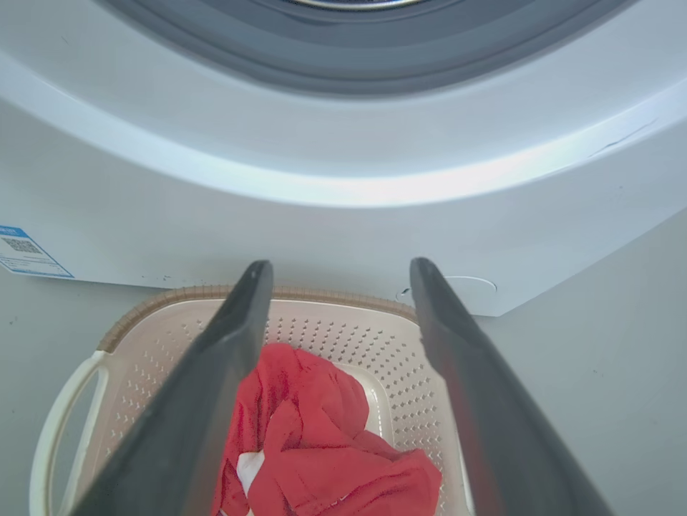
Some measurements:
<question>How far does the camera sit from the blue-edged label at pixel [8, 248] (centimetres)?</question>
<answer>34.5</answer>
<question>How far back from the lens is the crumpled bright red fabric garment at pixel [315, 430] (centimetres)?</question>
<answer>31.2</answer>
<question>What's the depth of the cream-white perforated plastic basket at pixel [330, 330] in this frame (centimetres)?</question>
<answer>36.1</answer>
<question>distance from camera to the large white washing machine at pixel [352, 129] (centimetres)?</question>
<answer>22.9</answer>
<question>What is the depth value of the grey floor at pixel [644, 372] (centimetres)?</question>
<answer>51.3</answer>
<question>Is it the case that the spot at pixel [232, 322] lies farther from the camera than the spot at pixel [494, 79]? Write 1 for yes and 0 for no.</question>
<answer>0</answer>
<question>I need to know: is the spot at pixel [325, 153] over 10 cm from the camera? Write 1 for yes and 0 for no.</question>
<answer>1</answer>
